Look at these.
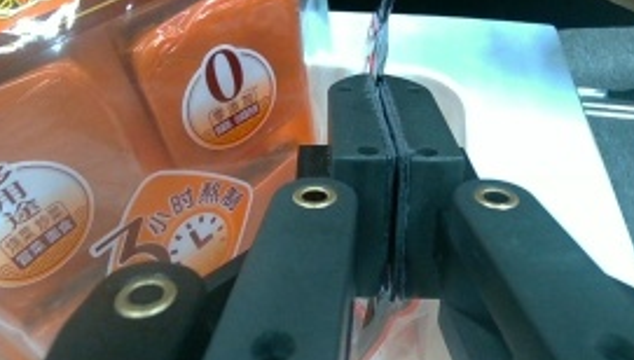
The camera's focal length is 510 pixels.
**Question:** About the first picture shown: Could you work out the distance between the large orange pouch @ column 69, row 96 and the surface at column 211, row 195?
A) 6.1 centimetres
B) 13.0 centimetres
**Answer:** A) 6.1 centimetres

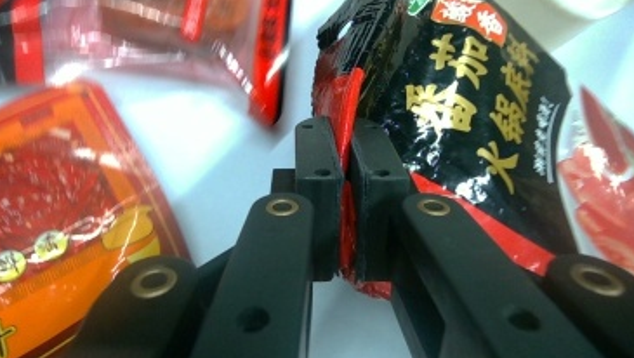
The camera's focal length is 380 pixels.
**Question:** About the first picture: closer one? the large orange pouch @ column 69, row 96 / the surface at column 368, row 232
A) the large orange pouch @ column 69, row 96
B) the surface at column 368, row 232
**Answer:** B) the surface at column 368, row 232

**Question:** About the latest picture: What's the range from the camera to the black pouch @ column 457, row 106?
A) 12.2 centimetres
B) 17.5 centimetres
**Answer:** A) 12.2 centimetres

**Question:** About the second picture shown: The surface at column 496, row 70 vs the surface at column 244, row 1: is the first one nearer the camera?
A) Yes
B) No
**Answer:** A) Yes

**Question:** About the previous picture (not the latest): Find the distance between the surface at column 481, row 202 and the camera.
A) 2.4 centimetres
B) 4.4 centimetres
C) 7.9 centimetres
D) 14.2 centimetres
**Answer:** C) 7.9 centimetres

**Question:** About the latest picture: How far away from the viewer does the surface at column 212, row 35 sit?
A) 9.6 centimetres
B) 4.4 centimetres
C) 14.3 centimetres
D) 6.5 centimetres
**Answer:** C) 14.3 centimetres

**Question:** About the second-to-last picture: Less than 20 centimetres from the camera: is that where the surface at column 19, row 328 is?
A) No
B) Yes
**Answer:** B) Yes

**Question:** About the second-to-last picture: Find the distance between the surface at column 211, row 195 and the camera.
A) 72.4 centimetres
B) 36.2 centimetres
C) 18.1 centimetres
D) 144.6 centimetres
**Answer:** C) 18.1 centimetres

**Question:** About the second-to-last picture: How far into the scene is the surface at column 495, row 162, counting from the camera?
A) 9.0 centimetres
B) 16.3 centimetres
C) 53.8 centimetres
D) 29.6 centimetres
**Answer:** D) 29.6 centimetres

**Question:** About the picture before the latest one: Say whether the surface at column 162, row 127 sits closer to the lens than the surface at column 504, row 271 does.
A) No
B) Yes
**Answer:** A) No

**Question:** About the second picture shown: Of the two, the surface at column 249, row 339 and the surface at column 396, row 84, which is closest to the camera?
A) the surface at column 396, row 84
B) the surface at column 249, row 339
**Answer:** B) the surface at column 249, row 339

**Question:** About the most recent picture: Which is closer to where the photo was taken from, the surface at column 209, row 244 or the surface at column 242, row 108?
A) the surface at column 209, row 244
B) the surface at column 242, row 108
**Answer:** A) the surface at column 209, row 244

